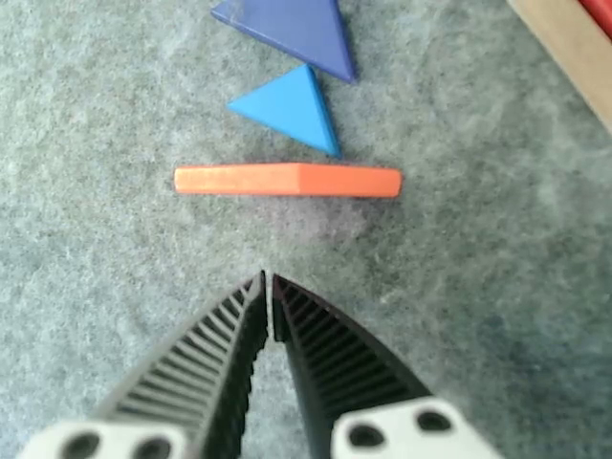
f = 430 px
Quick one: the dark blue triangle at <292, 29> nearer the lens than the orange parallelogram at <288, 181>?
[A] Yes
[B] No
B
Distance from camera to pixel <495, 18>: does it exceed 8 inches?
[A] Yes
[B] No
B
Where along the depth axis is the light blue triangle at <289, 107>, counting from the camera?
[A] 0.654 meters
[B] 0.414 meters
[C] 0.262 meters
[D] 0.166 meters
D
